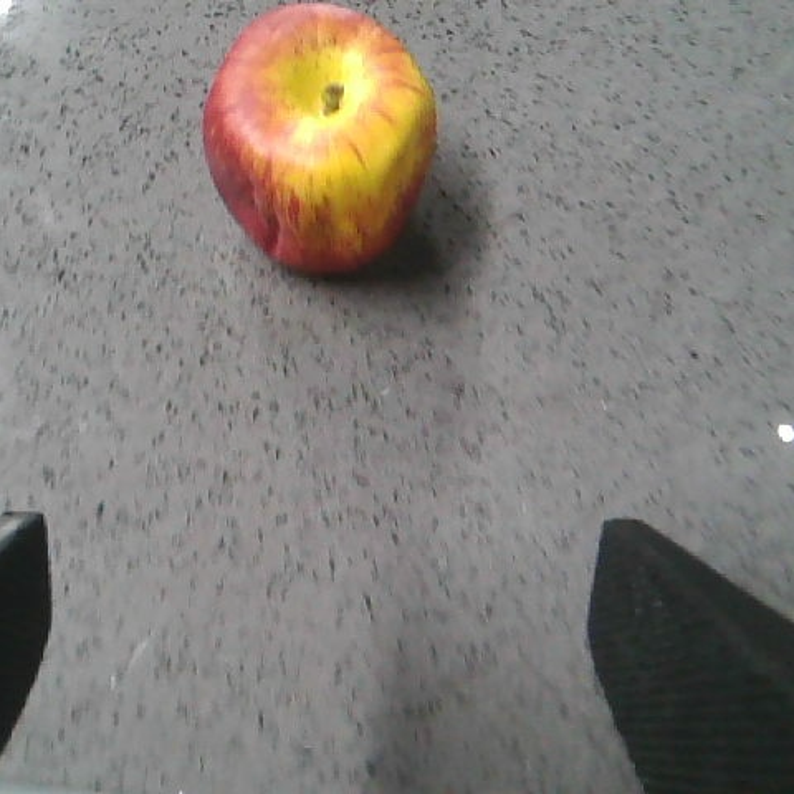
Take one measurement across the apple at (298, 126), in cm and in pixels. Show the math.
Actual span: about 6.9 cm
Endpoints: (211, 83), (420, 187)
Apparent span = sqrt((420 - 211)^2 + (187 - 83)^2) = 233 px
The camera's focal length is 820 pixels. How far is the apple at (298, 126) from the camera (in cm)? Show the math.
Depth = focal length * actual span / apparent span = 820 * 6.9 / 233 = 24.3 cm
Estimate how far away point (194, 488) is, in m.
0.258
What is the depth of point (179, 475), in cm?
25.9
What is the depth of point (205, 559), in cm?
25.1
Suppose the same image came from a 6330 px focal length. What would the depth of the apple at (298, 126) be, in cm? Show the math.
Depth = focal length * actual span / apparent span = 6330 * 6.9 / 233 = 187.5 cm
